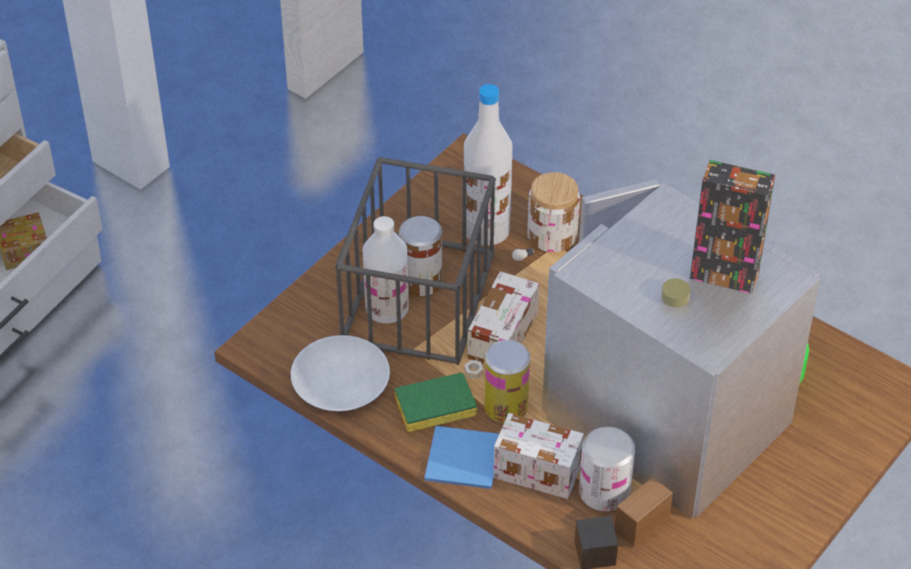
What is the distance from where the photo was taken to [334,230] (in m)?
4.287

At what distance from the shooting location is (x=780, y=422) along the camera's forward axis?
9.470 feet

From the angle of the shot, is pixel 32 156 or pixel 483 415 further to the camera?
pixel 32 156

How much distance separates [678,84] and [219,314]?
1.259 m

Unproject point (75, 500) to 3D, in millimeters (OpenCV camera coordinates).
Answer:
(-737, 418, 3784)

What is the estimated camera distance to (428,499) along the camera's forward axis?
3.786 m

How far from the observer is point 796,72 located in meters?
4.646

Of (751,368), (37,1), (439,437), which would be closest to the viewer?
(751,368)

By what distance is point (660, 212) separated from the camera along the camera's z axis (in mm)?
2785

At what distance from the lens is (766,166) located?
4427mm

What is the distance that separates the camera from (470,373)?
117.20 inches

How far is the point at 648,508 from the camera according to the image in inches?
107.98

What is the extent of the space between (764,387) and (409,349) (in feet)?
1.876

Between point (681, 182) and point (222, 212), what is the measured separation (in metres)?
1.028

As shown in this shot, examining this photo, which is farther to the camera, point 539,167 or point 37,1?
point 37,1

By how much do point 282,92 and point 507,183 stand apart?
1598mm

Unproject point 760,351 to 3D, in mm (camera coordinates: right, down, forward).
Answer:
(415, 91, 2658)
